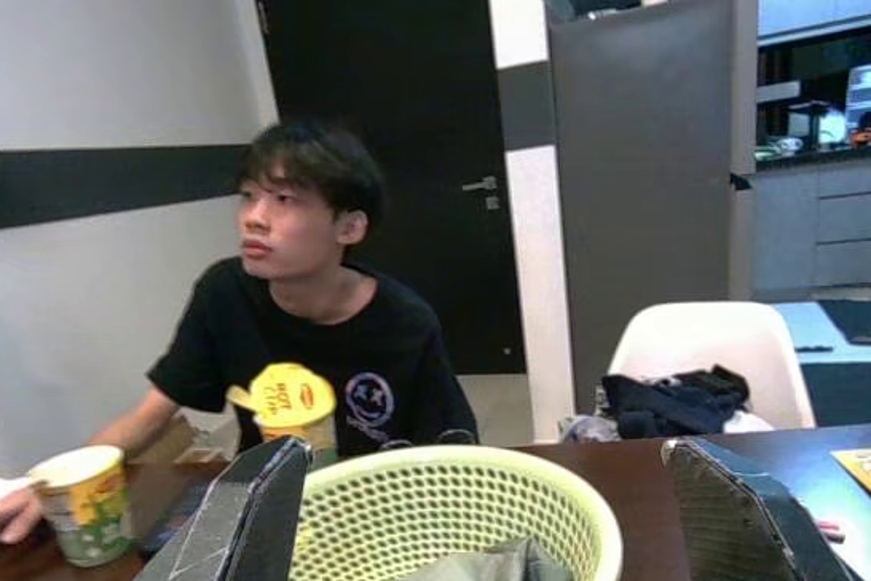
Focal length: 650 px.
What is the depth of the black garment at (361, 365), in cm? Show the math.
Real span ≈ 46.0 cm
Opposite edges: (185, 309), (465, 398)
Span in the image = √((465 - 185)² + (398 - 309)²) = 294 px
Distance = focal length × real span / span in the image = 650 × 46.0 / 294 = 101.7 cm
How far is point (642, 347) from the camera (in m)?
1.161
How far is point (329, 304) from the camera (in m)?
0.973
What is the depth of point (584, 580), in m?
0.431
